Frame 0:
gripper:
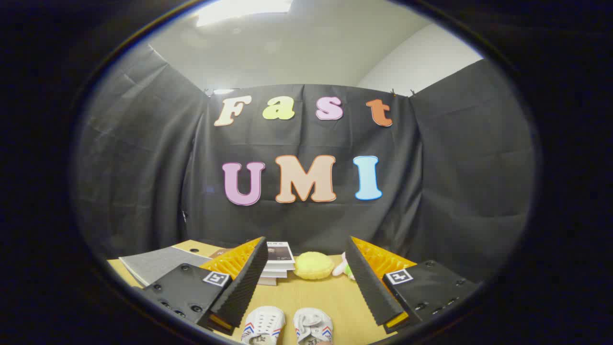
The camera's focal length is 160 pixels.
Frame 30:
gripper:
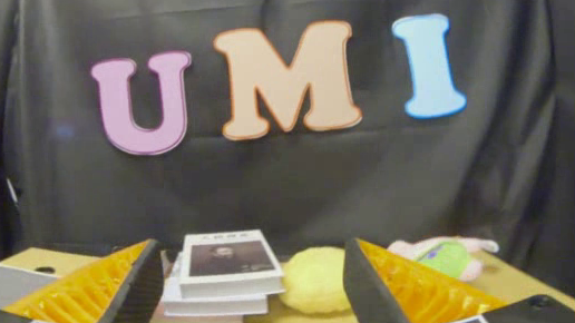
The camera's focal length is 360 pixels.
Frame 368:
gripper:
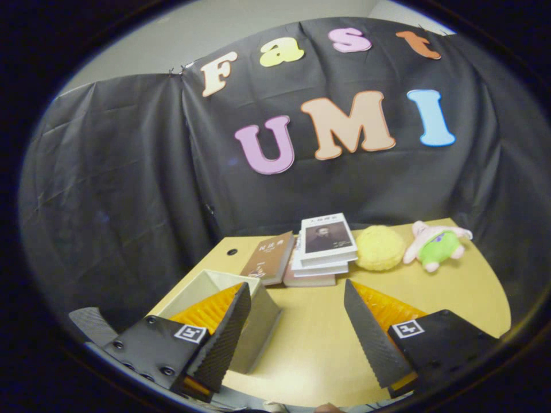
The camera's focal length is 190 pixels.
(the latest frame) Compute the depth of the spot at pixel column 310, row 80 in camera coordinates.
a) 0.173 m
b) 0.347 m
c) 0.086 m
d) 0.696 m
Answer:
d) 0.696 m
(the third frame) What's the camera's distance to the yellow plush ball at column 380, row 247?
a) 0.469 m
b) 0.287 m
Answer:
a) 0.469 m
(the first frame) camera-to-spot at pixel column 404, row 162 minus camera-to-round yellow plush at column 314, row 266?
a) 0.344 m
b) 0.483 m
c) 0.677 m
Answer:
b) 0.483 m
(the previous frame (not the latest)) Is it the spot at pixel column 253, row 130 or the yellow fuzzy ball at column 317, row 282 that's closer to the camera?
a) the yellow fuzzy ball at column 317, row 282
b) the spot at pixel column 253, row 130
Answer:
a) the yellow fuzzy ball at column 317, row 282
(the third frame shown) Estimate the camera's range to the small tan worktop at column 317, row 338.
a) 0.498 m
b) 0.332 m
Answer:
b) 0.332 m
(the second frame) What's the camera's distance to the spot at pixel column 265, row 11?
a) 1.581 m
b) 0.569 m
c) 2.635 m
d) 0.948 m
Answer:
d) 0.948 m
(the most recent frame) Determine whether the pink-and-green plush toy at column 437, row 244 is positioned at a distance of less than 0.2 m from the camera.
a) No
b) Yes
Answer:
a) No
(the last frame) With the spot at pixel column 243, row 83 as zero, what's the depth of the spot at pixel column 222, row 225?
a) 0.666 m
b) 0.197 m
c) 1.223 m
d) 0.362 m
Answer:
d) 0.362 m
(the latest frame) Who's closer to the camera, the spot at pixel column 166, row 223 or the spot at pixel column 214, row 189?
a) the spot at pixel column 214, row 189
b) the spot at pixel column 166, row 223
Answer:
b) the spot at pixel column 166, row 223
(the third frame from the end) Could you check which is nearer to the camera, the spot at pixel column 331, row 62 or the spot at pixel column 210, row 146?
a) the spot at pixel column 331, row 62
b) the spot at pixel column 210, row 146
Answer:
b) the spot at pixel column 210, row 146
